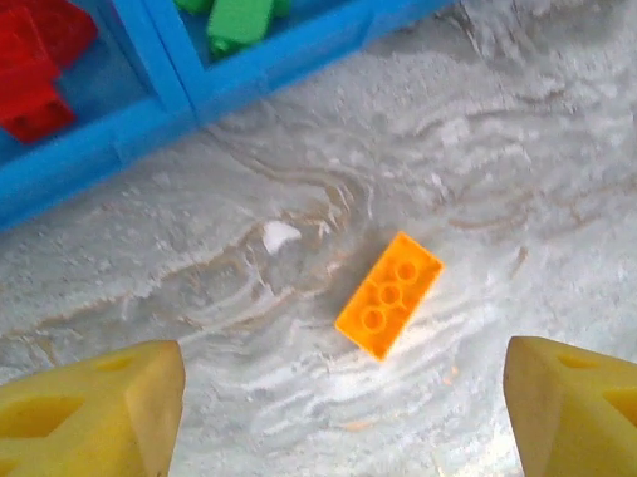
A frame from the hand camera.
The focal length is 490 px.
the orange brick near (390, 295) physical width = 3.3 centimeters
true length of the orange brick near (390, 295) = 6.4 centimeters
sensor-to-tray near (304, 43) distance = 26.4 centimeters
